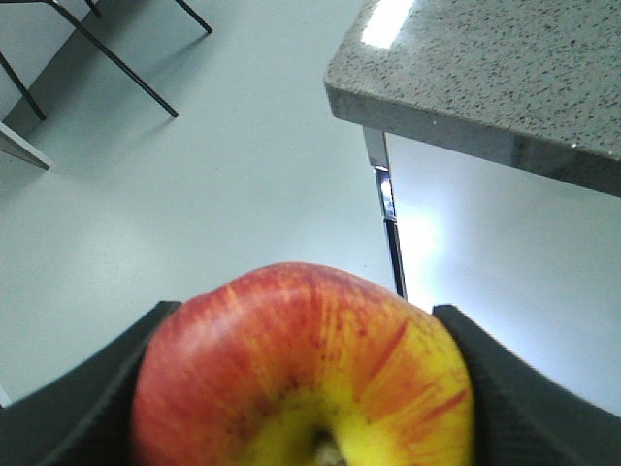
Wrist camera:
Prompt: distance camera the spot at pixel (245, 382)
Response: 0.080 metres

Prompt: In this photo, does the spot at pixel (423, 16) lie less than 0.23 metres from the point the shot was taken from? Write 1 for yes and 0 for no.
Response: 0

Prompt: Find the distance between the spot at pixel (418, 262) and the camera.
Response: 0.574 metres

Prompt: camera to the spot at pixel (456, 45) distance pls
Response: 0.323 metres

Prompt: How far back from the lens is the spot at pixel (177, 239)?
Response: 1.309 metres

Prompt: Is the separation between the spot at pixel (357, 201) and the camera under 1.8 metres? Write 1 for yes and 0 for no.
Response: 1

